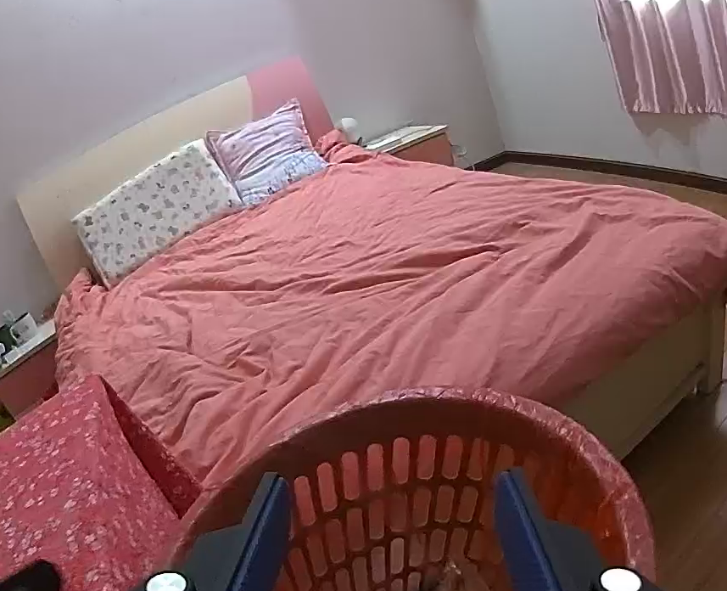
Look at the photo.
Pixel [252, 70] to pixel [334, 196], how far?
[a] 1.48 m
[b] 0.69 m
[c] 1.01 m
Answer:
[c] 1.01 m
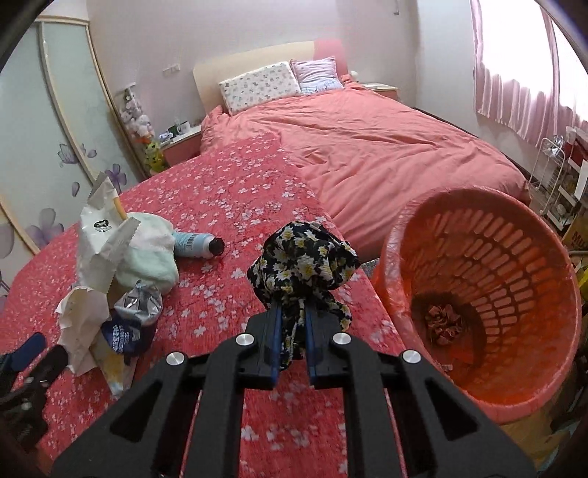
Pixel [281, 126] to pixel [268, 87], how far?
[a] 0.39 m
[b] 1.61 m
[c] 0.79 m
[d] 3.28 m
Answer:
[c] 0.79 m
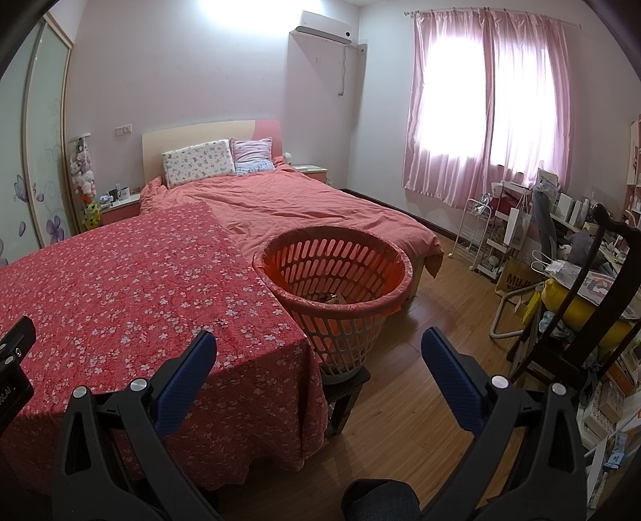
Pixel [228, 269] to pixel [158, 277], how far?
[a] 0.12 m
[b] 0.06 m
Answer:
[a] 0.12 m
